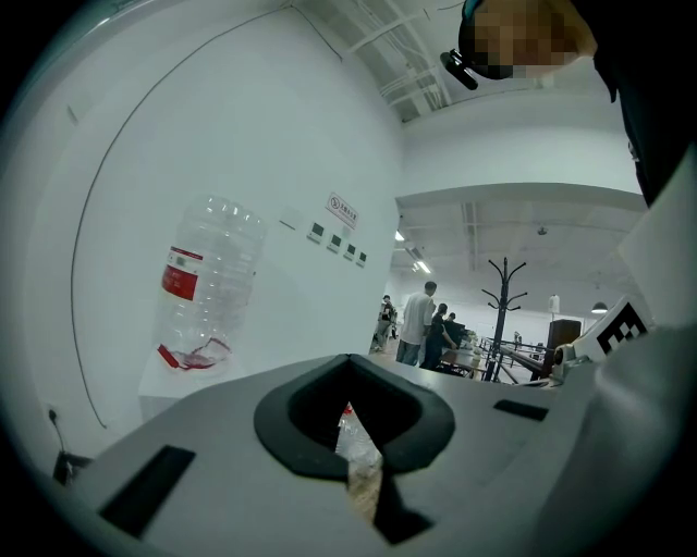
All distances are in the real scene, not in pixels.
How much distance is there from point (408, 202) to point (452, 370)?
2.393 m

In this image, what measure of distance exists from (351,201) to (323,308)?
673mm

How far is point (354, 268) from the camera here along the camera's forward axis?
3.454 ft

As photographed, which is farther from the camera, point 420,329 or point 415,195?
point 420,329

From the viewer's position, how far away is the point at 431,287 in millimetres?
2542

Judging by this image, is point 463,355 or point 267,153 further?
point 463,355

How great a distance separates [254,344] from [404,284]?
4.784m

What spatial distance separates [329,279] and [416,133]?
1984 millimetres

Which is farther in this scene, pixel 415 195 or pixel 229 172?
pixel 415 195

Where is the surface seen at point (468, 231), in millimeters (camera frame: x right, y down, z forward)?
(3087, -1138, 3585)

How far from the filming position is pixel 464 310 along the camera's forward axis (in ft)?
15.483

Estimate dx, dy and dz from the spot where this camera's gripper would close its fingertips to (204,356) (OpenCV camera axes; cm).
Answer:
(-40.6, 17.1, 23.0)

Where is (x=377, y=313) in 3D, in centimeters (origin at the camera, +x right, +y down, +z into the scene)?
(23.8, 31.5, 131.0)

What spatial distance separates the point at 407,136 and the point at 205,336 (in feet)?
7.990

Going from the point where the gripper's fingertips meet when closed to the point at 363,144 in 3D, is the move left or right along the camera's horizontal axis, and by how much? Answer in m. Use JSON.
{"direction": "right", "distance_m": 0.103}

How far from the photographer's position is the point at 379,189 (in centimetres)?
121.4

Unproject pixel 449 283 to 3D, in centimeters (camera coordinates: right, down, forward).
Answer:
(350.1, 27.7, 517.5)

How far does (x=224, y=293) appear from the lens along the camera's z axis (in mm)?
336

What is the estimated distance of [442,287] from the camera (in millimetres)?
5255

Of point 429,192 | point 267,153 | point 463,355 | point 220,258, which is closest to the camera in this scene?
point 220,258

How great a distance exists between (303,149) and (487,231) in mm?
4611

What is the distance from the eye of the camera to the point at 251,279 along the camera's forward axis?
15.98 inches

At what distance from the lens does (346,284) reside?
3.317 feet

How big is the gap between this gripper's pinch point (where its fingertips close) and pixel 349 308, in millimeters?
950

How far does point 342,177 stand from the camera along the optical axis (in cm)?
91.3

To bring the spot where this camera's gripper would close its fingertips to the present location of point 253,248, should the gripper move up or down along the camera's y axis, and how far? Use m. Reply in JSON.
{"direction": "up", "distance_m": 0.125}

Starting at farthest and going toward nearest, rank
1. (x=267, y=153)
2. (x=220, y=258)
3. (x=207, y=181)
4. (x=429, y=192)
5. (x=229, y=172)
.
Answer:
(x=429, y=192) → (x=267, y=153) → (x=229, y=172) → (x=207, y=181) → (x=220, y=258)
